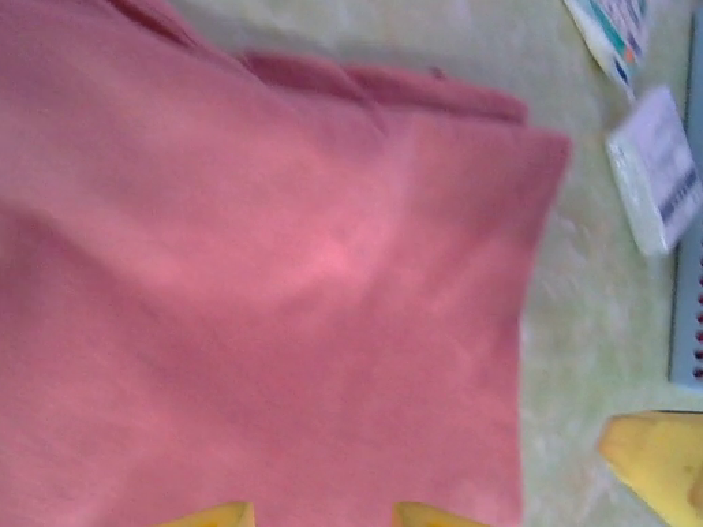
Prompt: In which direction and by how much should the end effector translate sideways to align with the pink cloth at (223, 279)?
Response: I need to move sideways to line up with the pink cloth at (223, 279), and the move is 32 mm to the left.

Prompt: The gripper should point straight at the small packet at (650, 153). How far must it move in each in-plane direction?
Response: Centering the claw on the small packet at (650, 153) means moving it 219 mm to the right and 0 mm up.

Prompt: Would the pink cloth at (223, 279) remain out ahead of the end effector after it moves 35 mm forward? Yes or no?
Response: Yes

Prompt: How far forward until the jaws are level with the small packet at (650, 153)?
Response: In the pointing direction, the distance still to close between the jaws and the small packet at (650, 153) is 305 mm.

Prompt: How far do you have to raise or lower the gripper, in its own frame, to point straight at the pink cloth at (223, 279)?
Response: The TCP, moving up or down in the tool frame to center on the pink cloth at (223, 279), needs to go 4 mm up.

